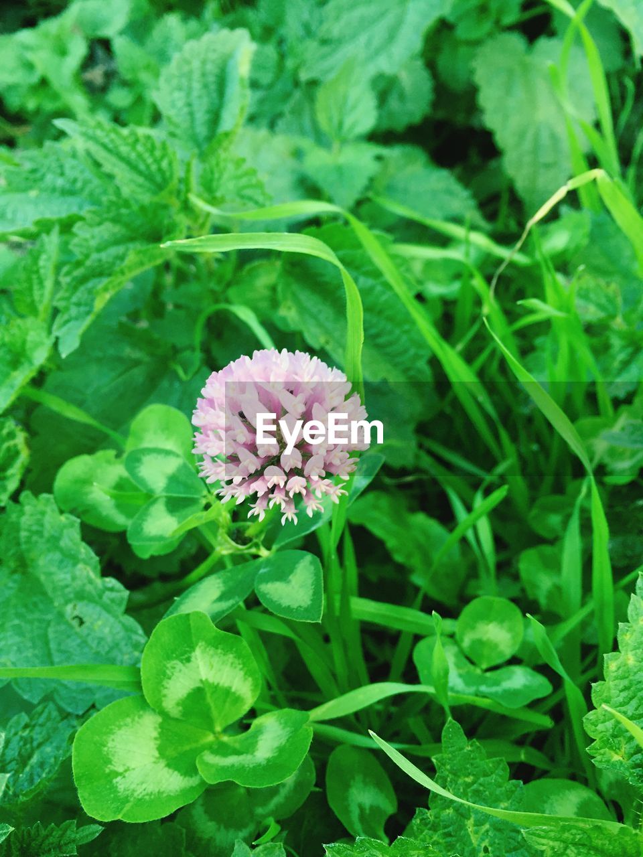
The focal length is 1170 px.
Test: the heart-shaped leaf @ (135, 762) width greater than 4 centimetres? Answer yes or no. no
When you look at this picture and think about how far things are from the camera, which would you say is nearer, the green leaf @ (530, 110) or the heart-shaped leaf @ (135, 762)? Looks like the heart-shaped leaf.
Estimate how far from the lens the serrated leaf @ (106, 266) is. About 24 centimetres.
